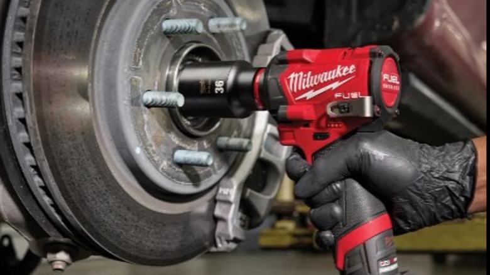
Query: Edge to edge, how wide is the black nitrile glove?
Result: About 93 mm across.
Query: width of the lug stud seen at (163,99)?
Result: roughly 14 mm
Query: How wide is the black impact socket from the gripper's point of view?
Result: About 53 mm.
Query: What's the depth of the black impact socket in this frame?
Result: Roughly 964 mm from the viewpoint.
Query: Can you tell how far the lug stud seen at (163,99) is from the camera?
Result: The depth is 929 mm.
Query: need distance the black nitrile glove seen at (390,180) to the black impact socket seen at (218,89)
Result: They're about 186 mm apart.
